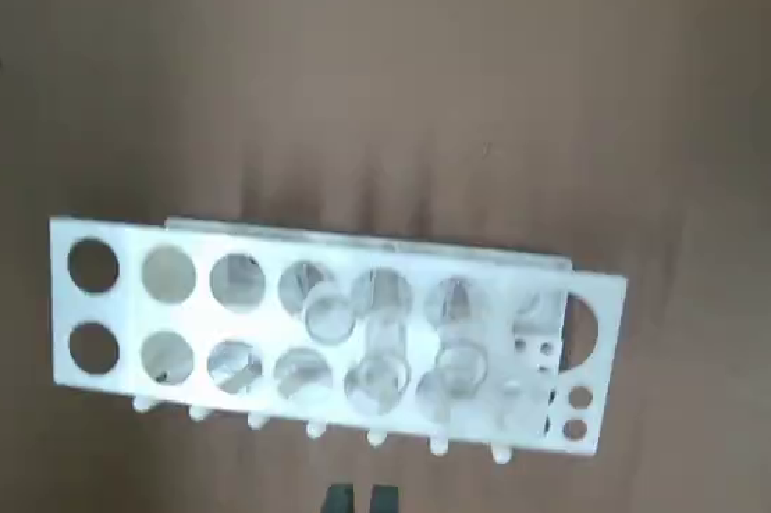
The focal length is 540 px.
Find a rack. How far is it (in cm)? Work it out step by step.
Location: (273, 328)
Edges: (52, 310), (610, 367)
Size in pixels = √((610 − 52)² + (367 − 310)²) = 561 px
True size ≈ 21.8 cm
Distance from the camera = focal length × true size / size in pixels = 540 × 21.8 / 561 = 21.0 cm
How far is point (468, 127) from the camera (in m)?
0.277
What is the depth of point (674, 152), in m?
0.269
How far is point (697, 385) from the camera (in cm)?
28.9
